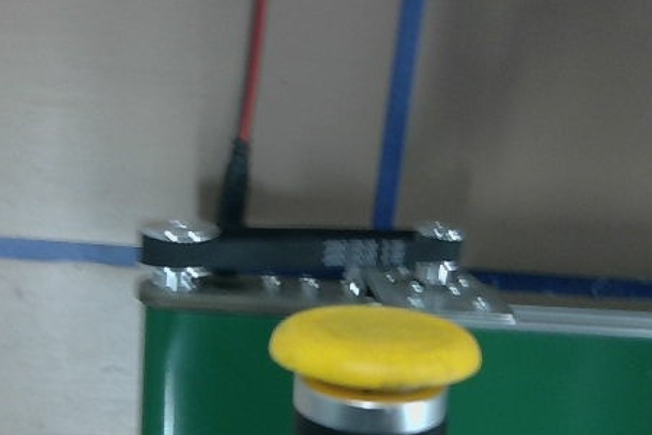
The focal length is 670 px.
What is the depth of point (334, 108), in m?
0.288
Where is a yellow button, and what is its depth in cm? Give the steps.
Location: (360, 346)
Edge pixels: (270, 348), (478, 348)
Apparent size = 478 - 270 = 208 px
Physical size: about 4.5 cm
Depth = focal length * physical size / apparent size = 670 * 4.5 / 208 = 14.5 cm
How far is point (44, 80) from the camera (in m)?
0.277
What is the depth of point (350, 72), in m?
0.284
